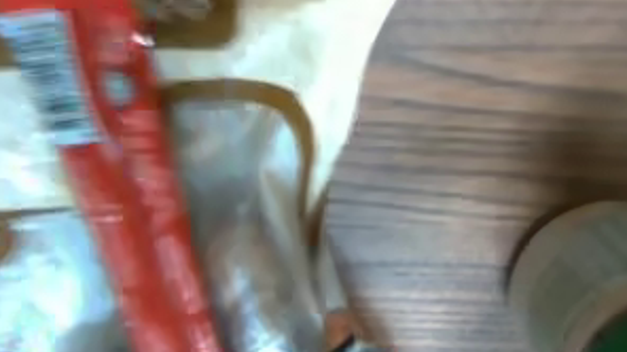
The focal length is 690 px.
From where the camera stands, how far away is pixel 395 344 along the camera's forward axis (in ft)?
0.811

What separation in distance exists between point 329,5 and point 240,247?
0.077 meters

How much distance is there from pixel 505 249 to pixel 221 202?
98 mm

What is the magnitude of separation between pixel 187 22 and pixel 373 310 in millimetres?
115

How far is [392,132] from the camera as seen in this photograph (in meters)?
0.218

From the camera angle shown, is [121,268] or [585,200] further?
[585,200]

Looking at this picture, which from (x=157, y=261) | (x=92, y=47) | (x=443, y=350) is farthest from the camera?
(x=443, y=350)

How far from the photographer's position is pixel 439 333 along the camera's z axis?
9.68 inches

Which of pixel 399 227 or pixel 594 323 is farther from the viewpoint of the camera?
pixel 399 227

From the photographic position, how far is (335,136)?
0.218m

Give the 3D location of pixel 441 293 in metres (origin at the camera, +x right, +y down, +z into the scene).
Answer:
(0.046, 0.041, 0.240)

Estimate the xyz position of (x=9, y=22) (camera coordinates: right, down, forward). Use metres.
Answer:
(-0.074, -0.038, 0.177)

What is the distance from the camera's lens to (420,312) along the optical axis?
0.243 m

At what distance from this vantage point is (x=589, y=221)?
0.698 ft

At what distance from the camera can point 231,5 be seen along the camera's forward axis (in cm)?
19.7

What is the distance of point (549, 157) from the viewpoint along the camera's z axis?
0.728 feet

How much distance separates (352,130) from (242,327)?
0.069 metres
